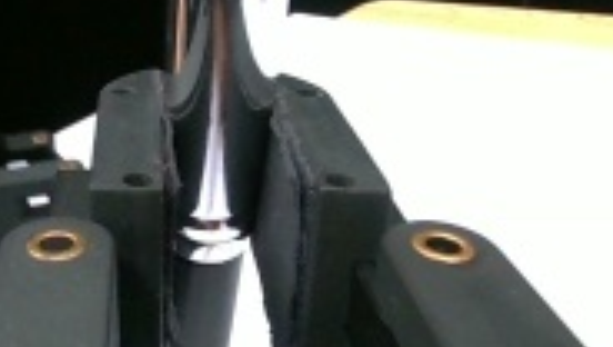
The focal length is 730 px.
**Question:** Tell me the distance from the camera to the point at (534, 191). (in cm) No need to be exact.
**Answer:** 36 cm

**Question:** Order the spot near (211, 65) and the point at (98, 71) by distance to the camera: which is closest?
**Answer:** the spot near (211, 65)

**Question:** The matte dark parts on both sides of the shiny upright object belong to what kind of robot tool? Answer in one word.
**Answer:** Gripper

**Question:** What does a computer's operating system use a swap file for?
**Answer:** It uses a swap file as extra space on the drive for data that does not fit in main memory.

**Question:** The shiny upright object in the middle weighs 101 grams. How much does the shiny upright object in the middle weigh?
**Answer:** It weighs 101 grams.

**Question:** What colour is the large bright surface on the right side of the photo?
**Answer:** White

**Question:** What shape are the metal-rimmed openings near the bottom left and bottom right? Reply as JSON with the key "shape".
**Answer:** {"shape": "round"}

**Question:** Give the 3D distance separating the spot near (211, 65) and the point at (484, 41). (in cm) No need to be exact.
**Answer:** 46 cm

